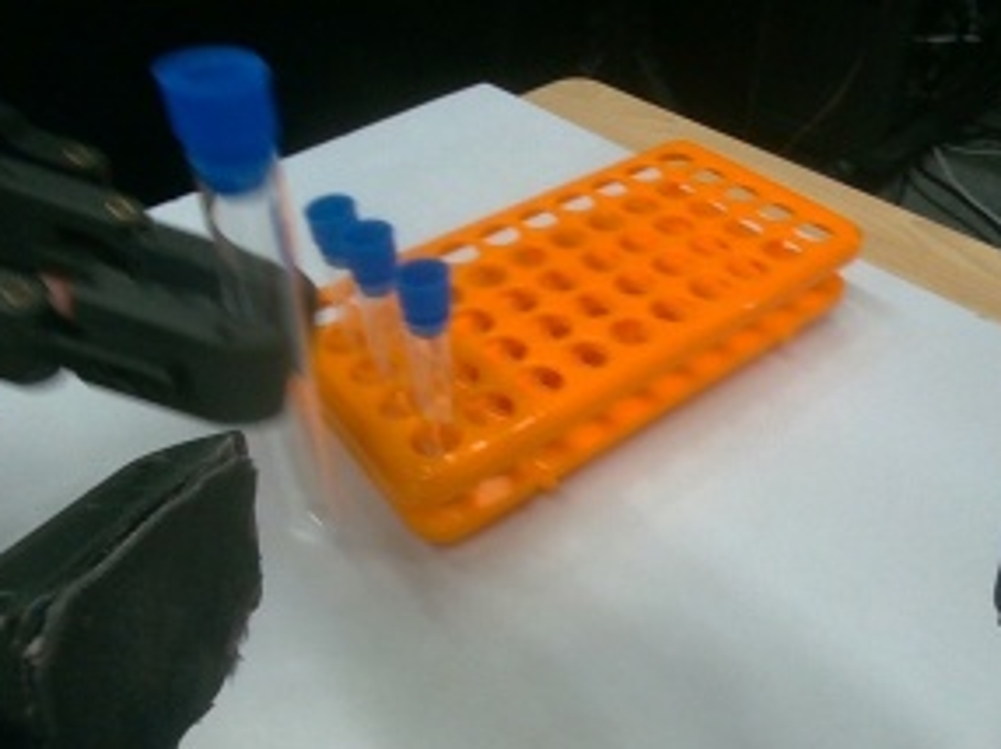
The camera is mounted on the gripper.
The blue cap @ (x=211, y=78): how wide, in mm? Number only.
15
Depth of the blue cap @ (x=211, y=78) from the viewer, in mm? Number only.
118
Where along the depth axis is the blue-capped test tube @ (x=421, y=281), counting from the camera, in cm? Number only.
21.3
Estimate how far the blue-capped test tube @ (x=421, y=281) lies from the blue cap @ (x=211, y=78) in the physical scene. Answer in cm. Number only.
9.8
